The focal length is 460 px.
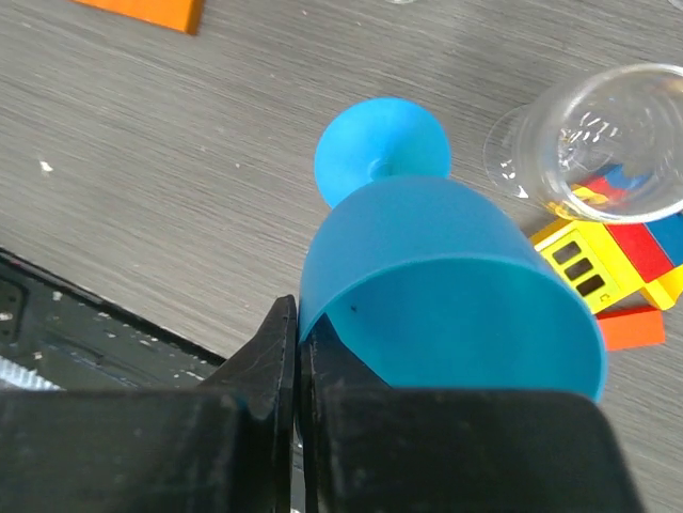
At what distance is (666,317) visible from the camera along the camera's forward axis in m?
0.358

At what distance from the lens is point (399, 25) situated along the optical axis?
34.8 cm

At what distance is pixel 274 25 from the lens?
1.189 feet

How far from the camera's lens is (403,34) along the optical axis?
34.9cm

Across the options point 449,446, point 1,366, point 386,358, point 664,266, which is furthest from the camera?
point 1,366

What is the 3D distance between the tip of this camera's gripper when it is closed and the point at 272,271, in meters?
0.260

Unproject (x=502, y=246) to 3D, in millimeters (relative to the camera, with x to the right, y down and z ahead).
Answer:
(37, -2, 109)

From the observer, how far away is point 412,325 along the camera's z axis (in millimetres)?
166

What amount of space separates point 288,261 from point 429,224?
0.293 metres

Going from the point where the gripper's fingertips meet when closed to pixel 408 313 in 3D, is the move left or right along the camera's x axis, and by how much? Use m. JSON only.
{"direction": "right", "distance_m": 0.037}

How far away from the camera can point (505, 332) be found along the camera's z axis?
0.490 ft

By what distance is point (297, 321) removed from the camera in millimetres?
121

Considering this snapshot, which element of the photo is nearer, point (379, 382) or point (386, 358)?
point (379, 382)

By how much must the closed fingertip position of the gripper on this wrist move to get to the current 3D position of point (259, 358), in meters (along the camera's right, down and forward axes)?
(-0.003, 0.004, -0.055)

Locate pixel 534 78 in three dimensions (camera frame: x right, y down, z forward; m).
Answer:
(0.138, -0.128, 0.341)

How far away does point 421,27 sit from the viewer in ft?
1.137

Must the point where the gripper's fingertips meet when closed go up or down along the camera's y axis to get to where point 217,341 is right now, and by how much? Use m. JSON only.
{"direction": "down", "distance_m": 0.063}

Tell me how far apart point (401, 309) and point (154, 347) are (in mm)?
347

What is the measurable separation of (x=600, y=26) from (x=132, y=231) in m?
0.407

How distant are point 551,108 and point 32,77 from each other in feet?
1.447

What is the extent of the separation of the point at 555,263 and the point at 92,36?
42.2 cm

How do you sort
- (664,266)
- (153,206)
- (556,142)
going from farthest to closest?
1. (153,206)
2. (664,266)
3. (556,142)

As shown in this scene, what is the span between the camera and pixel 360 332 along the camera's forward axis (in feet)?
0.537

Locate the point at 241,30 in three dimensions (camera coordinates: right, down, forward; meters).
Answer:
(-0.081, -0.183, 0.368)

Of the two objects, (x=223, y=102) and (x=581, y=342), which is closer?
(x=581, y=342)

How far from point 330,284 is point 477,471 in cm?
8.0

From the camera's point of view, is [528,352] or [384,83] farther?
[384,83]
